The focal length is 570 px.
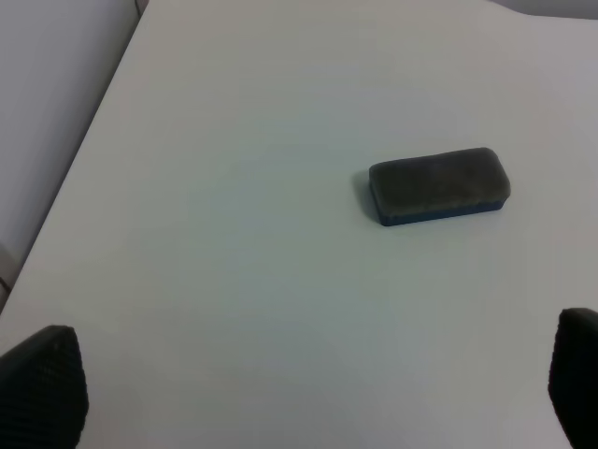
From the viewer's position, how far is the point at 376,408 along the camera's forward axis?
15.64 inches

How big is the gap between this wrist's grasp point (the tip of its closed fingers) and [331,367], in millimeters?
303

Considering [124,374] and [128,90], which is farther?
[128,90]

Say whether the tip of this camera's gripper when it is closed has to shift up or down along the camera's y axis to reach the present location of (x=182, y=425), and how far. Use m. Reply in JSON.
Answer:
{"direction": "down", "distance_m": 0.108}

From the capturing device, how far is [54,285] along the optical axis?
44.9 cm

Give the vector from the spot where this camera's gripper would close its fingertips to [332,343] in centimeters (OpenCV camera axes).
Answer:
(1.9, 6.0, 30.4)

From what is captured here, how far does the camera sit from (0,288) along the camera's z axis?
450 millimetres

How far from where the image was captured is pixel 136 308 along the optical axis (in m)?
0.439

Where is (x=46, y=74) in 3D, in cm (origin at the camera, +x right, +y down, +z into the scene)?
(-22.4, -13.3, 50.5)

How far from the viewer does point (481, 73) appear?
59.0cm

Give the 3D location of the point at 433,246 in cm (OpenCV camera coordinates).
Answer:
(10.9, 1.7, 47.2)

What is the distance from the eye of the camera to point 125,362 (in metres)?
0.414

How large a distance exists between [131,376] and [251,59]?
0.349 metres

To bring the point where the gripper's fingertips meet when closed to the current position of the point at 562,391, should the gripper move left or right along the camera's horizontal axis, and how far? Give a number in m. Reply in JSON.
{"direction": "right", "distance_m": 0.049}

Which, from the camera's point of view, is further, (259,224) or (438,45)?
(438,45)

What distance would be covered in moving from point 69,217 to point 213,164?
0.428 ft

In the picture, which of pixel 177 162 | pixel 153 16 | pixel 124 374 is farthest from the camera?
pixel 153 16

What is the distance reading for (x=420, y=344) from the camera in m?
0.423

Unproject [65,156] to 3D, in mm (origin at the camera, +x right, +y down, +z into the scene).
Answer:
(-223, -65, 544)

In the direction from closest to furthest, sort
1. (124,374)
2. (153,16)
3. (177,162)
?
(124,374) < (177,162) < (153,16)

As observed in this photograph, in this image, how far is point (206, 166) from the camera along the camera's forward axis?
519 millimetres

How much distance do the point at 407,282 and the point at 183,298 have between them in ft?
0.579

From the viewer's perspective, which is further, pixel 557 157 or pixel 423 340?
pixel 557 157

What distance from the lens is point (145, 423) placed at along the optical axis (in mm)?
391

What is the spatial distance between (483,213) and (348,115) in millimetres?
161

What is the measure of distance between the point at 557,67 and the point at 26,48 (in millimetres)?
506

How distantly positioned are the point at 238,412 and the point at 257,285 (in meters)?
0.099
